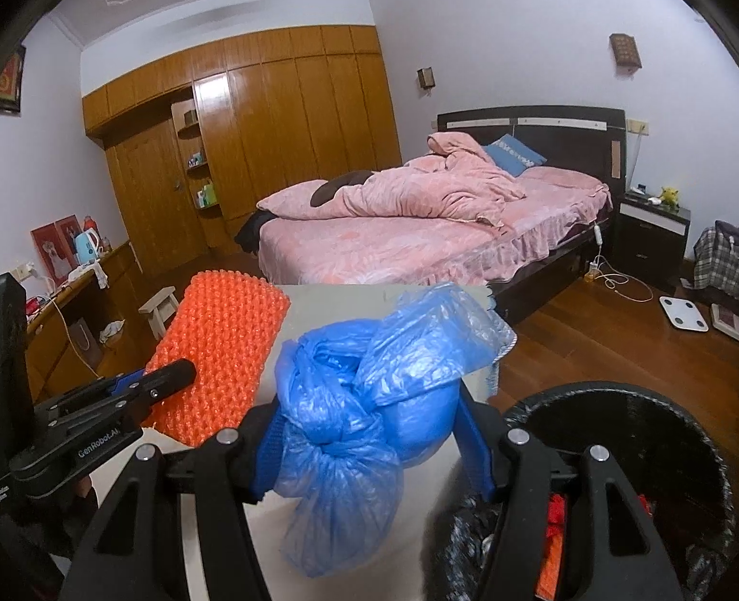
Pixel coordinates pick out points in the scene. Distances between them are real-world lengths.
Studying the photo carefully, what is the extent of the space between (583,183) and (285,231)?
1.77 meters

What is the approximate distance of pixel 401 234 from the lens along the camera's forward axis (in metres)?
1.01

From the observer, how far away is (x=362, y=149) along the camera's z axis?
10.632 feet

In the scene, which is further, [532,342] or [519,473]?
[532,342]

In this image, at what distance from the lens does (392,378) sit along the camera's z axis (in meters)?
0.09

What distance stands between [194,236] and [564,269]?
3.71 m

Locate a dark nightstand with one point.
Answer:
(654, 233)

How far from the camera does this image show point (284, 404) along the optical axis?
92mm

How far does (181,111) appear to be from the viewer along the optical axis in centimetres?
225.5

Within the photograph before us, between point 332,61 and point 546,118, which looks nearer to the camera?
point 546,118

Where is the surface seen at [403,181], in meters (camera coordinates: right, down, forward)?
(0.138, -0.495, 1.151)

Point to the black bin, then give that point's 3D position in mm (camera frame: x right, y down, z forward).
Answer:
(612,410), at (283, 126, 237)

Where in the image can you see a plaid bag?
[726, 261]

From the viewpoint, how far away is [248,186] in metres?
2.81

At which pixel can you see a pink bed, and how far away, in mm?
(419, 222), 1095 mm

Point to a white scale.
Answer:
[684, 314]

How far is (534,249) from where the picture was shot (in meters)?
1.06

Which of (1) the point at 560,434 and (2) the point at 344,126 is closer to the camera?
(1) the point at 560,434

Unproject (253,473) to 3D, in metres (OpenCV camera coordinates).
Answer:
(-0.030, 0.044, 0.062)

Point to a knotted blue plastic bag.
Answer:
[362, 401]

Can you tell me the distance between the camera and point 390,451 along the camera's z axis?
91 millimetres

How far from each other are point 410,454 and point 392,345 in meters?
0.04

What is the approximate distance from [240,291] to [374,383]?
163mm
